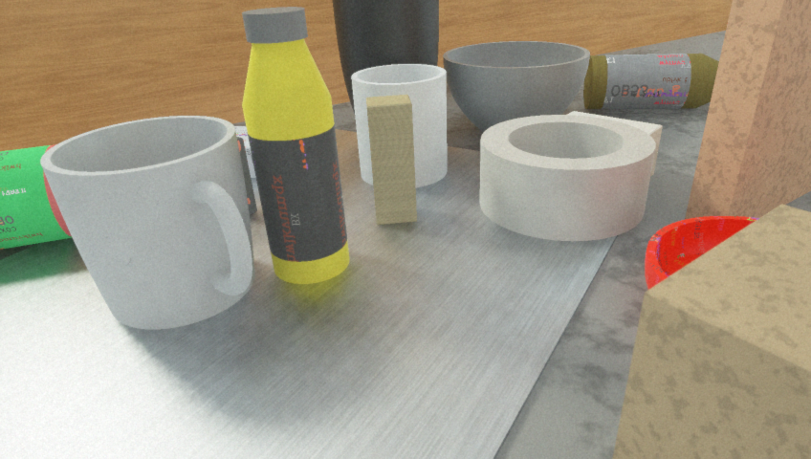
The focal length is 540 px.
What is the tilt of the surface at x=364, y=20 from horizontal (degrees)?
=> 89 deg
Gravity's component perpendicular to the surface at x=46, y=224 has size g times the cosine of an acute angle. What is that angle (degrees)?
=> 72 deg
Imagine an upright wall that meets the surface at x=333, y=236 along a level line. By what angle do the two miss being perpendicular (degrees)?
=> 90 deg
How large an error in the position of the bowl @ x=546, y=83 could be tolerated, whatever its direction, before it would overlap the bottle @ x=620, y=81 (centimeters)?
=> 3.0 cm
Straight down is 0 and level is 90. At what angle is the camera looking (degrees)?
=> 62 deg
